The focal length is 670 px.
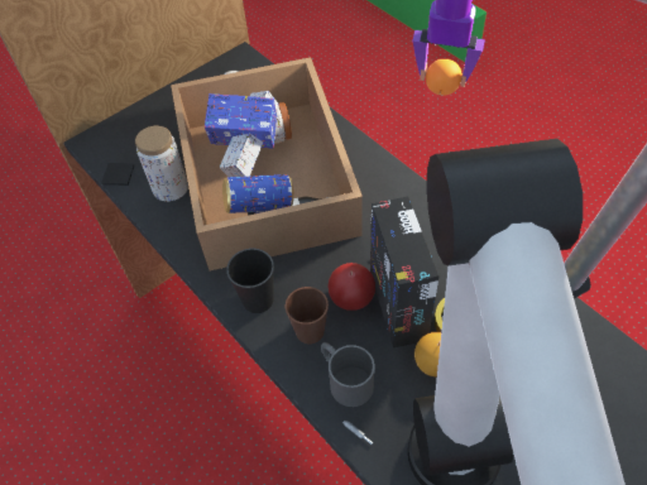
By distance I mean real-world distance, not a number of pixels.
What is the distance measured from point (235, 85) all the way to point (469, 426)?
0.885 meters

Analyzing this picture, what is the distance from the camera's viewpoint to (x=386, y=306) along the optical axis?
1.148 m

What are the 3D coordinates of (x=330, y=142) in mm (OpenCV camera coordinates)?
(14, -201, 1343)

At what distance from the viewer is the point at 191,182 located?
49.02 inches

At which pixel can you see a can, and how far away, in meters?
[257, 193], 1.210 meters

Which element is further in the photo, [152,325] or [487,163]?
[152,325]

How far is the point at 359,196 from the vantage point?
1207 millimetres

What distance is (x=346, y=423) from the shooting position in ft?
3.528

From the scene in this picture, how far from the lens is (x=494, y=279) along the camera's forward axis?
59.5 centimetres

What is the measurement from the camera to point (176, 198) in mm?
1370

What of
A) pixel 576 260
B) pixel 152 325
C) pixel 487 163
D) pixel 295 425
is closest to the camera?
pixel 487 163

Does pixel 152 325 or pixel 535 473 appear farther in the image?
pixel 152 325

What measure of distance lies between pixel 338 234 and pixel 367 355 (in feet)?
0.940

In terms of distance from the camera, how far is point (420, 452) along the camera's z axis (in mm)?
991

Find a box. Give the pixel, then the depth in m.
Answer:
[402, 270], 1.007 m

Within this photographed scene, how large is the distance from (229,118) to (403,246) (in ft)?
1.561

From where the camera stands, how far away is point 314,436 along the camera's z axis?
1.748 metres

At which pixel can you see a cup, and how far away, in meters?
(307,311), 1.180 meters

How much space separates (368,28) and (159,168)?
1682mm

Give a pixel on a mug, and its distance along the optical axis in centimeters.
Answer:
[350,371], 113.4 centimeters

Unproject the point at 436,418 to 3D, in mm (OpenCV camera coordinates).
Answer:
(154, 240, 914)
